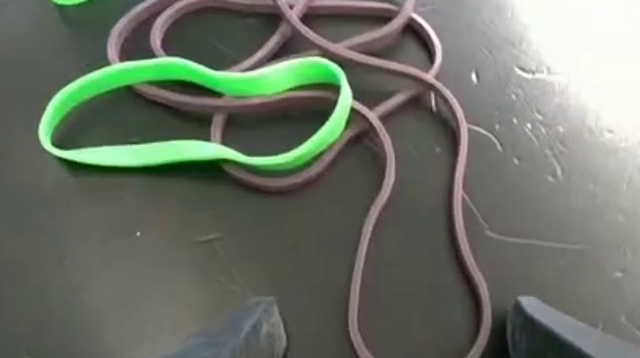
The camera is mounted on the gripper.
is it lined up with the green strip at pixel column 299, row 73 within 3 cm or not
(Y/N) N
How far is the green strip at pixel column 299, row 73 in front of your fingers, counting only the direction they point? around 3.6 cm
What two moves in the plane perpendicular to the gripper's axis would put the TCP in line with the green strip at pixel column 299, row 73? left: 2.4 cm / up: 5.0 cm
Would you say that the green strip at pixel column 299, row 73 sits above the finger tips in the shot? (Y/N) Y
